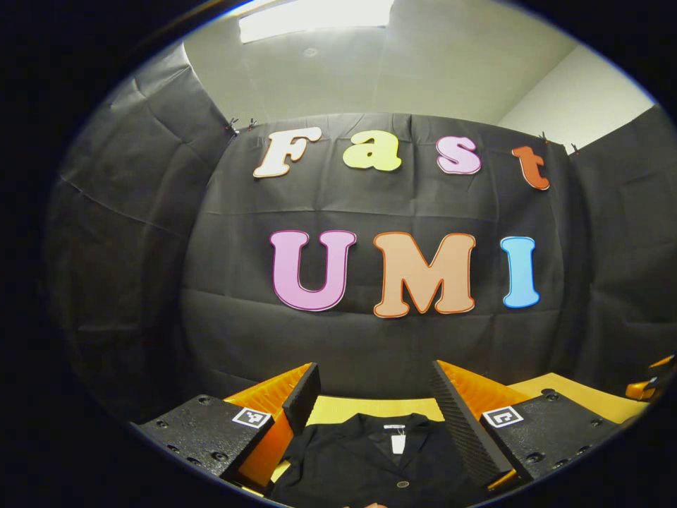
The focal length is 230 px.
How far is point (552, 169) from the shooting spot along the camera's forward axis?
0.55 metres

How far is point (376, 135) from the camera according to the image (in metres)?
0.79

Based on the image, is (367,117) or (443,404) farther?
(367,117)

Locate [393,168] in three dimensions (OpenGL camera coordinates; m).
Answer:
(0.191, 0.354, -0.742)

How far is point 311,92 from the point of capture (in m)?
1.62

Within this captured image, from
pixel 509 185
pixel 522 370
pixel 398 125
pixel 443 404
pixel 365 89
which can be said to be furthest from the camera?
pixel 365 89

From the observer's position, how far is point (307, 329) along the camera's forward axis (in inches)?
26.31

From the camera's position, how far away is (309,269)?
725 millimetres

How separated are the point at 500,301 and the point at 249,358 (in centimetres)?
86.9

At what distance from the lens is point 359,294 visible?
670 mm

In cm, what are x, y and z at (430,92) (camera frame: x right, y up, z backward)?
(72.3, 166.1, -136.1)

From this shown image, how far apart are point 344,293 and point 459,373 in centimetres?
58.3

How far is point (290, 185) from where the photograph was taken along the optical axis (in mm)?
819

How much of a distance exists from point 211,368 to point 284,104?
99.59 inches

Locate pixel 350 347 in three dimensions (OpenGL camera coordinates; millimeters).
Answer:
(29, -327, -636)

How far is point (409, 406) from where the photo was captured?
19.52 inches

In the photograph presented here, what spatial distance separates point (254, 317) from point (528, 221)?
103.1 cm

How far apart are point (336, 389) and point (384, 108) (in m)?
2.45

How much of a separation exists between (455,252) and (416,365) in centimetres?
42.5

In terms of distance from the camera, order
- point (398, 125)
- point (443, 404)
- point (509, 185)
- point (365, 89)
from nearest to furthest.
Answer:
point (443, 404) < point (509, 185) < point (398, 125) < point (365, 89)

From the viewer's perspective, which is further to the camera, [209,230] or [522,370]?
[209,230]

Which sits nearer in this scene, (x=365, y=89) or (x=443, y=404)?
(x=443, y=404)

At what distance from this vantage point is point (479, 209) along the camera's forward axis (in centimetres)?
62.6
